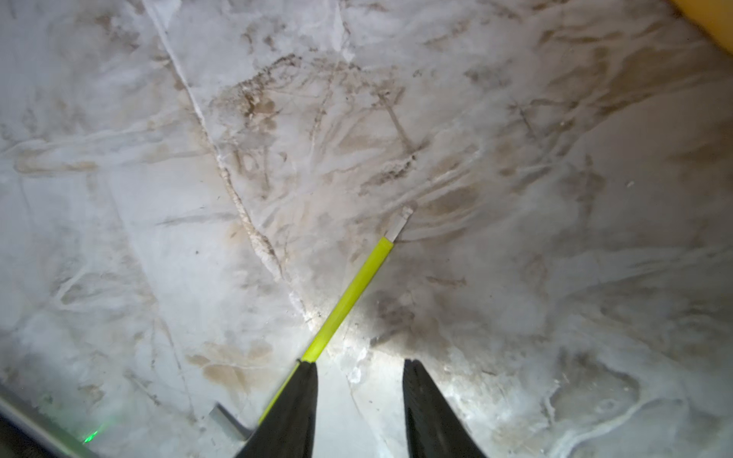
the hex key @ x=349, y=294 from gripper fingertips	4.5 centimeters.
